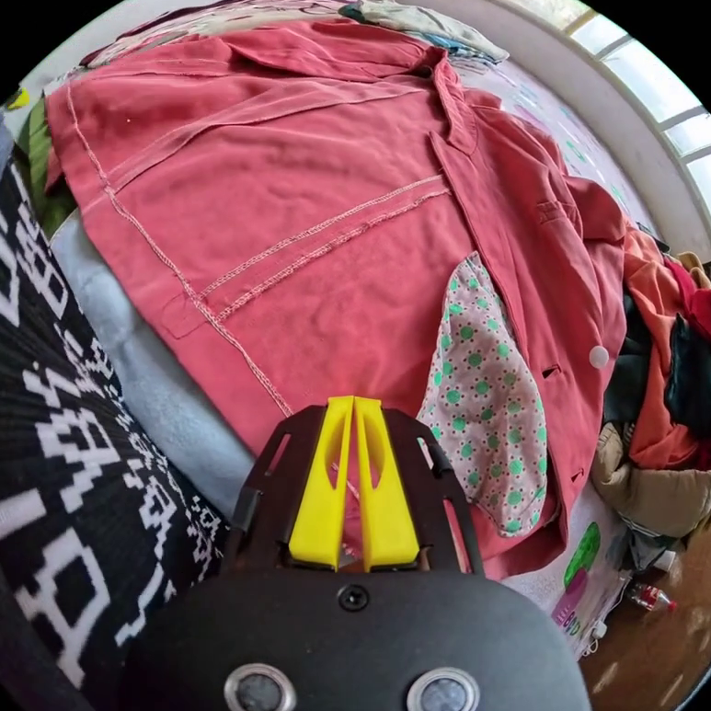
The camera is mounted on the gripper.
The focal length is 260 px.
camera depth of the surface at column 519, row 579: 23.7cm
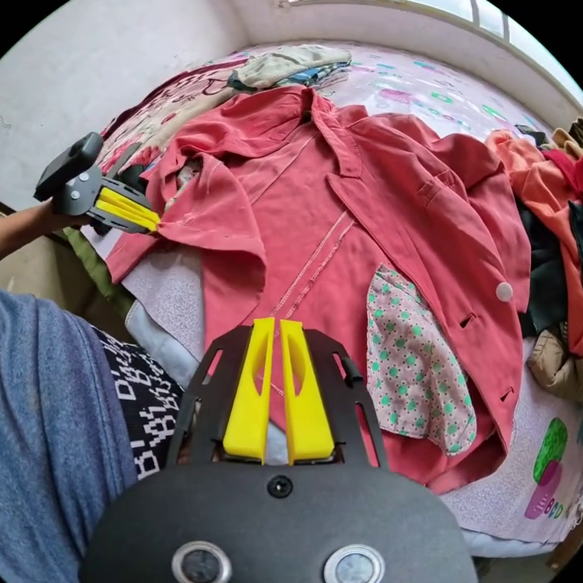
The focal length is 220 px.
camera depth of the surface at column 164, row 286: 37.6cm
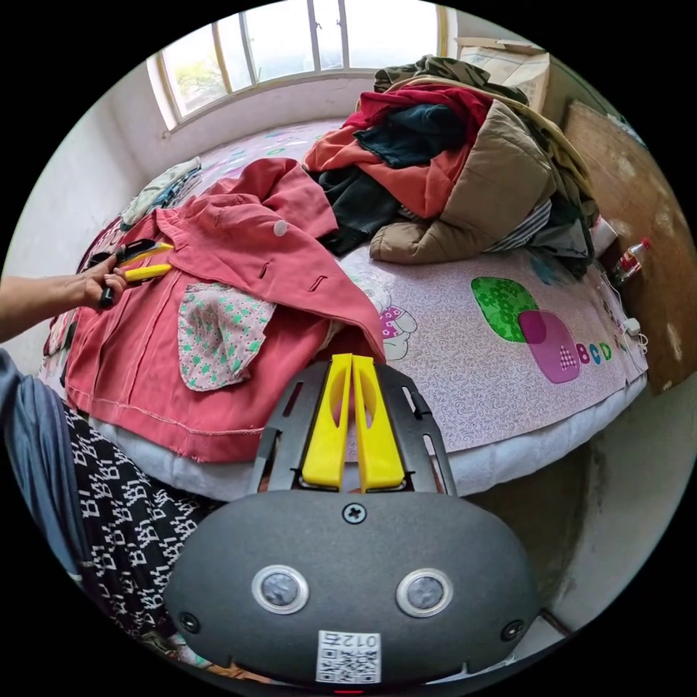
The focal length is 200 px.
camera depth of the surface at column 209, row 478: 20.6cm
